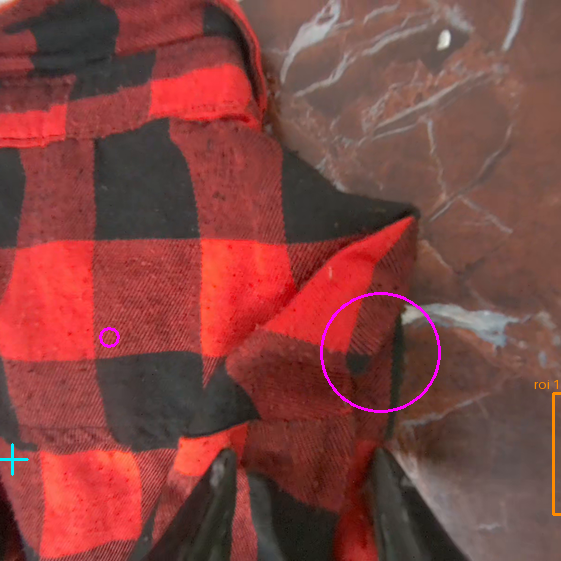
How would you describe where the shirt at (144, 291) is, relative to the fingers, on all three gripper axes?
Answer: left by 5.3 cm, up by 3.5 cm, forward by 3.7 cm
